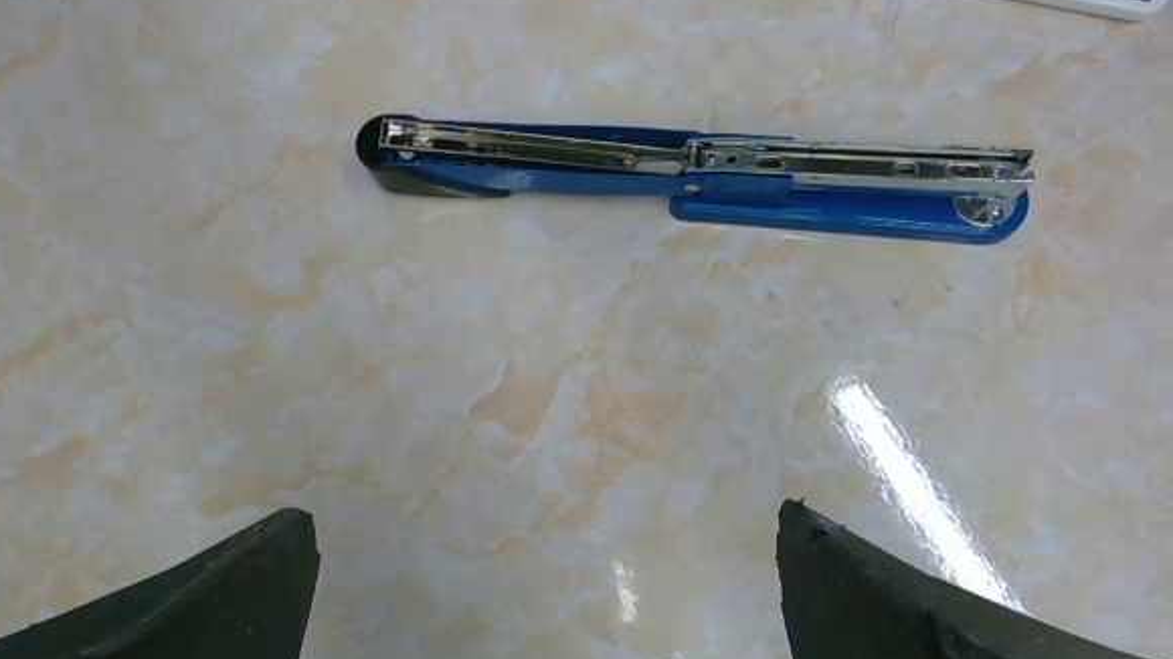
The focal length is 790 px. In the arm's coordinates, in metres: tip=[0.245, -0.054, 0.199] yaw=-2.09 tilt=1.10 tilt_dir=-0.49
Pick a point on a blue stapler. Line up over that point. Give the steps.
Blue stapler: pixel (743, 180)
Spot straight below the gripper: (574, 571)
Gap right in the image: about 0.073 m
Gap up in the image: about 0.159 m
Image right, in the arm's axes = (cos(yaw), sin(yaw)) = (cos(-2.09), sin(-2.09)) = (-0.496, -0.868)
Image up, in the arm's axes = (-sin(yaw), cos(yaw)) = (0.868, -0.496)
Move = gap right * image right + gap up * image up = 0.073 * (-0.496, -0.868) + 0.159 * (0.868, -0.496) = (0.102, -0.142) m
Goal = tip + move = (0.245, -0.054) + (0.102, -0.142) = (0.347, -0.196) m
Length of the move = sqrt(0.102^2 + (-0.142)^2) = 0.175 m
Already lined up (within 0.02 m)? 0.175 >= 0.02, so no
